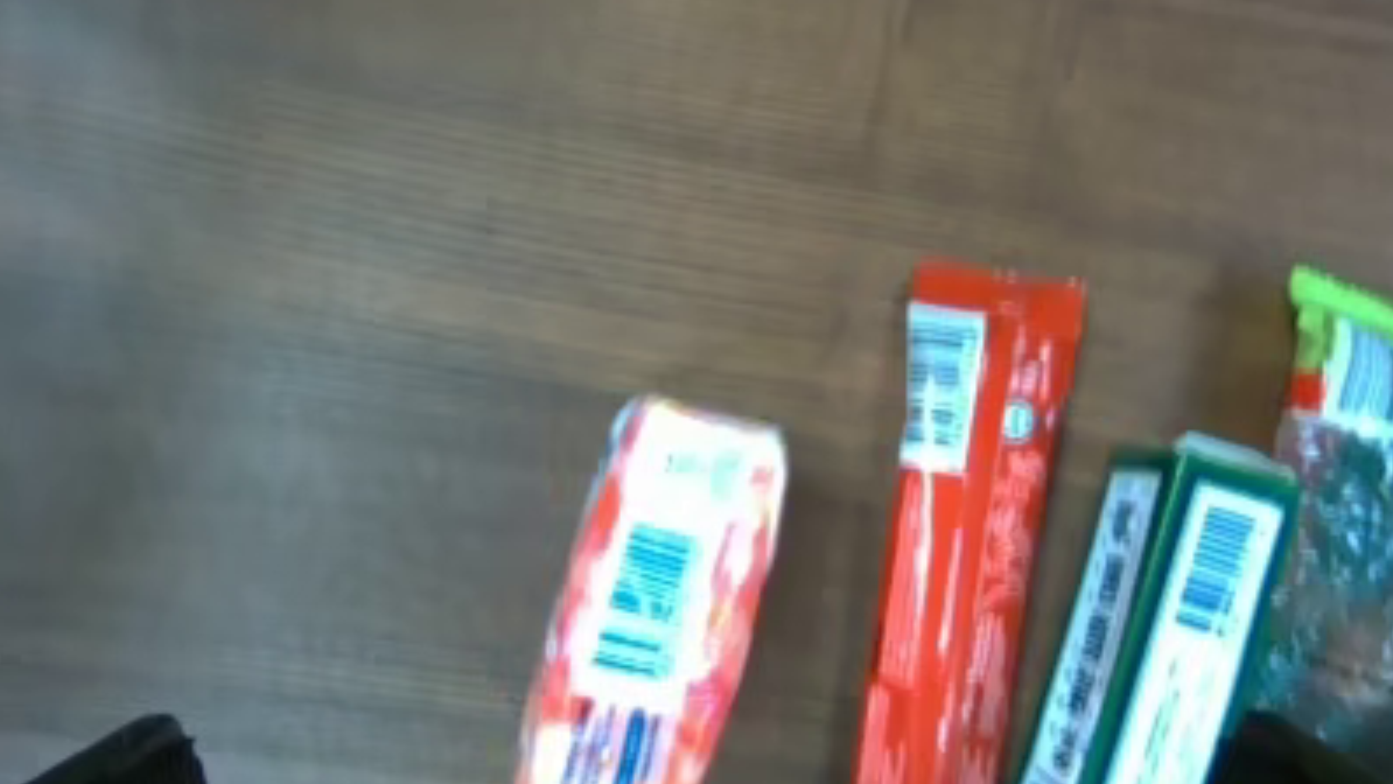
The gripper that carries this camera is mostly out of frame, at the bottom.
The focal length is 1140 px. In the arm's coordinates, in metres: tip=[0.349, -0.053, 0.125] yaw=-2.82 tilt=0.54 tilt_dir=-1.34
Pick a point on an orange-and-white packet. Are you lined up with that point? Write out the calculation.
Orange-and-white packet: at (635, 684)
Where the gripper would land: (676, 634)
Gap right in the image ≈ -0.006 m
Gap up in the image ≈ -0.008 m
Image right, in the arm's axes = (cos(yaw), sin(yaw)) = (cos(-2.82), sin(-2.82)) = (-0.949, -0.316)
Image up, in the arm's axes = (-sin(yaw), cos(yaw)) = (0.316, -0.949)
Move = gap right × image right + gap up × image up = -0.006 × (-0.949, -0.316) + (-0.008) × (0.316, -0.949) = (0.003, 0.009) m
Target = tip + move = (0.349, -0.053) + (0.003, 0.009) = (0.352, -0.044) m
Length of the move = √(0.003² + 0.009²) = 0.009 m
Lined up (within 0.02 m)? 0.009 < 0.02, so yes
